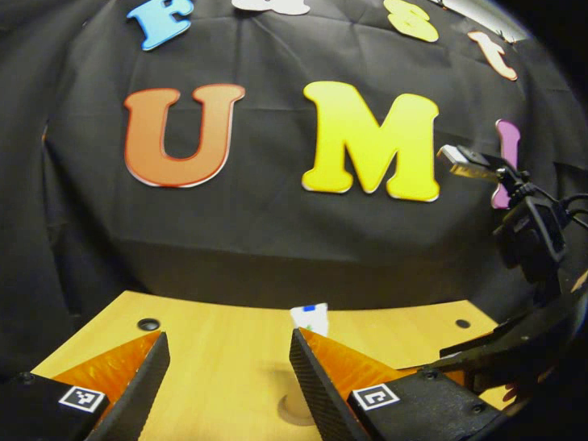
<question>So how far away from us is the spot at pixel (332, 349) in this picture?
A) 24.2 cm
B) 12.2 cm</question>
<answer>B) 12.2 cm</answer>
<question>Judging from the image, how far is the spot at pixel (442, 208) from the spot at pixel (263, 266)?
A) 10.4 cm
B) 46.2 cm
C) 97.5 cm
D) 21.9 cm</question>
<answer>B) 46.2 cm</answer>
<question>For this image, determine the depth of the spot at pixel (50, 106).
A) 38.2 cm
B) 114.3 cm
C) 197.5 cm
D) 66.1 cm</question>
<answer>A) 38.2 cm</answer>
<question>Farther one, the spot at pixel (216, 131) or the spot at pixel (136, 347)?
A) the spot at pixel (216, 131)
B) the spot at pixel (136, 347)</question>
<answer>A) the spot at pixel (216, 131)</answer>
<question>Say the depth of the spot at pixel (263, 266).
A) 103.6 cm
B) 53.9 cm
C) 28.0 cm</question>
<answer>B) 53.9 cm</answer>
